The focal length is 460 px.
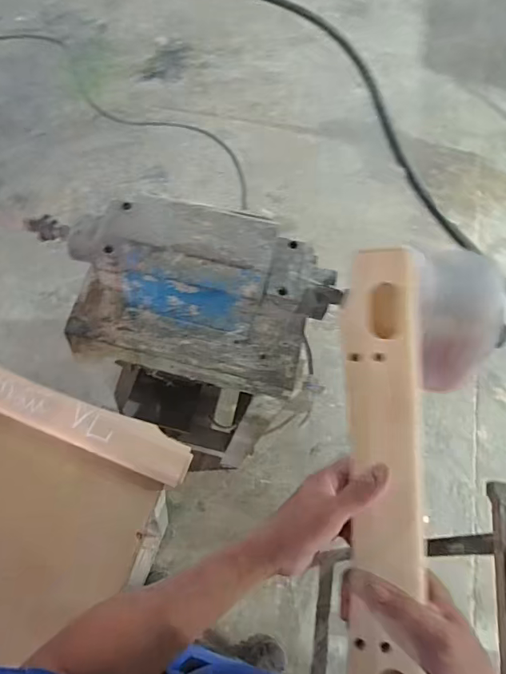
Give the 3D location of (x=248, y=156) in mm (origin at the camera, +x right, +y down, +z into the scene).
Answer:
(-41, -809, 2129)

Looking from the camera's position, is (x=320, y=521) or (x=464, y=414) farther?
(x=464, y=414)

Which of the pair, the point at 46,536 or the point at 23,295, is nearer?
the point at 46,536

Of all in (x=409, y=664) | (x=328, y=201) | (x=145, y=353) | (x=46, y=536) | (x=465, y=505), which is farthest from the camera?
(x=328, y=201)

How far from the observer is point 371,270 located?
19.34 inches

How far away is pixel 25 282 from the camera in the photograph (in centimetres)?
165.1

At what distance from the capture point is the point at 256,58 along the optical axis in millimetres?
2476

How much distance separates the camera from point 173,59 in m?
2.312

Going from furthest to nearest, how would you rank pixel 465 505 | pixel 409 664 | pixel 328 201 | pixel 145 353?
pixel 328 201 → pixel 465 505 → pixel 145 353 → pixel 409 664

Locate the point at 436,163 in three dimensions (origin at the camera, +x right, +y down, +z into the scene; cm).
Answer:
(79.3, -77.2, 224.3)

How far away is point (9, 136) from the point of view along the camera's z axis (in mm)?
1941

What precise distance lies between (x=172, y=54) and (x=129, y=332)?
2074 mm

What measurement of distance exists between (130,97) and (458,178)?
1550 mm

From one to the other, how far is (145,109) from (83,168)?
0.439m

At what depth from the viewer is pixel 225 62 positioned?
242.1cm

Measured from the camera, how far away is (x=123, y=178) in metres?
1.976

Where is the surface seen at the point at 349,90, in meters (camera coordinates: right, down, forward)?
(0.433, -1.167, 2.339)

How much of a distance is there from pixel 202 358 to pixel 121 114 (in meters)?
1.733

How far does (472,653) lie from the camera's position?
416 millimetres

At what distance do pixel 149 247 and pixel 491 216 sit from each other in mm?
1907

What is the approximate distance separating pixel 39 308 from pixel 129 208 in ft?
3.400

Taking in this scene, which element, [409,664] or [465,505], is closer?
[409,664]

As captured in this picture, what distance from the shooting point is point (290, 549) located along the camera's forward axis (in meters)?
0.414
